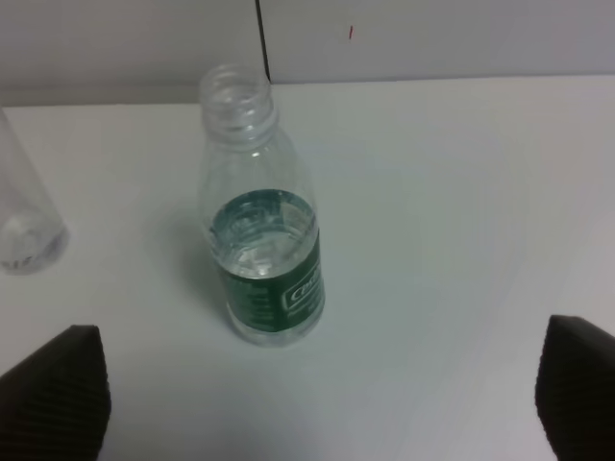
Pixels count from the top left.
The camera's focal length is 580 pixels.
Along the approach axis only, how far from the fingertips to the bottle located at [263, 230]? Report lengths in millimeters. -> Around 157 millimeters forward.
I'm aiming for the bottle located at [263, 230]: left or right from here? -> Left, I think.
